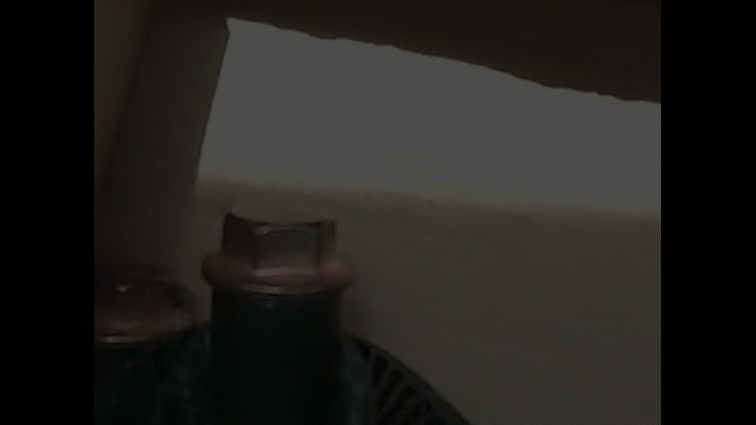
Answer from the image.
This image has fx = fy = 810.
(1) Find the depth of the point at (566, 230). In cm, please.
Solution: Approx. 13.9 centimetres
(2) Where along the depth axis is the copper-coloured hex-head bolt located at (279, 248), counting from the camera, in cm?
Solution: Approx. 10.8 centimetres
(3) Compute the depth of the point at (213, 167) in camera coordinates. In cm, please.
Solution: Approx. 13.3 centimetres
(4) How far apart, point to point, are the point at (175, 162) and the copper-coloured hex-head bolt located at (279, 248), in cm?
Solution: Approx. 3.4 centimetres
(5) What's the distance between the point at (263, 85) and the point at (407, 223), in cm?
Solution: Approx. 3.3 centimetres
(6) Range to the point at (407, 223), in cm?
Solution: Approx. 13.7 centimetres
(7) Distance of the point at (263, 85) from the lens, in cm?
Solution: Approx. 13.3 centimetres
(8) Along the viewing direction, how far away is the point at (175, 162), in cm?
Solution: Approx. 13.2 centimetres
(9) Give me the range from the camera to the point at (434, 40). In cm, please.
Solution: Approx. 13.6 centimetres
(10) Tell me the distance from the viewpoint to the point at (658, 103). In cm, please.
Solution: Approx. 14.0 centimetres
